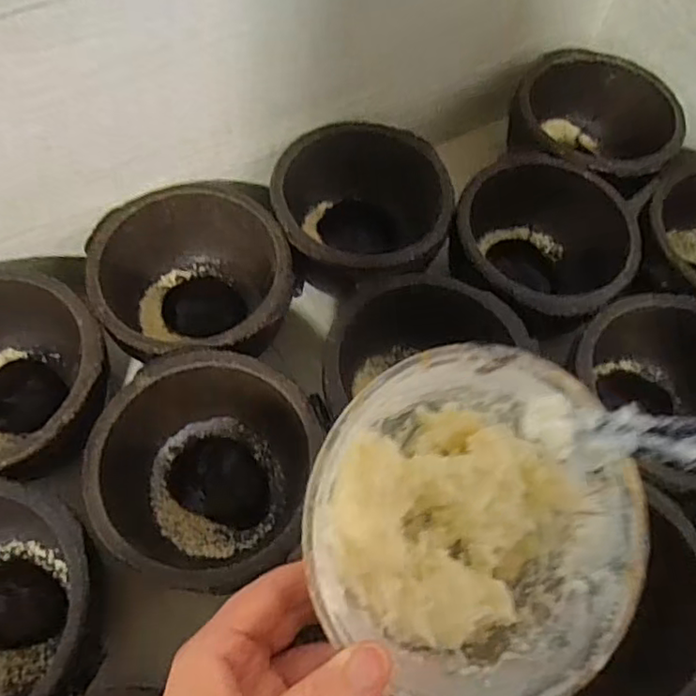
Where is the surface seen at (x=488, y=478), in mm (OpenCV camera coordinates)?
(64, 60, 282)

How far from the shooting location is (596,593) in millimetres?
265

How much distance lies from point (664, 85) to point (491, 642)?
502 millimetres

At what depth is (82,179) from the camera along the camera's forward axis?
1.434 feet

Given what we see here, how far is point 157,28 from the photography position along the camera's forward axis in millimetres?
373

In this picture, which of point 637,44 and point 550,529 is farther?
point 637,44

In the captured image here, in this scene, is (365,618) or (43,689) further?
(43,689)

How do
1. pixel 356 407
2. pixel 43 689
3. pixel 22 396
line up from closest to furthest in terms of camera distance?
pixel 356 407, pixel 43 689, pixel 22 396

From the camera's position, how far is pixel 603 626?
0.254m

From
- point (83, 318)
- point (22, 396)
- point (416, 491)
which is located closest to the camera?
point (416, 491)

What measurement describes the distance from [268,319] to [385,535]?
0.680ft

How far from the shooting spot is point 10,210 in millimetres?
420

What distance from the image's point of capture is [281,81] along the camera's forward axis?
1.498 feet

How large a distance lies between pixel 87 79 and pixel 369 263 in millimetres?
222

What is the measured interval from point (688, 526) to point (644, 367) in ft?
0.553

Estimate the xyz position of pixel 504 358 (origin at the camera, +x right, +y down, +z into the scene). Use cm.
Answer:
(6.6, 0.5, 26.1)

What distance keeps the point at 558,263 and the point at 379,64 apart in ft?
0.759

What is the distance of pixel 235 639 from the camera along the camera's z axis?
243 millimetres

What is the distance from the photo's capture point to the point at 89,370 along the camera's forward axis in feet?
1.342

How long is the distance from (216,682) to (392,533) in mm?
93

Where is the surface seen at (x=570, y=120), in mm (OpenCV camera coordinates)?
(224, -228, 621)

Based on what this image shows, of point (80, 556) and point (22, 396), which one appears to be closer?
point (80, 556)

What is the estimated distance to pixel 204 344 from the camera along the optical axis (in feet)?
1.390
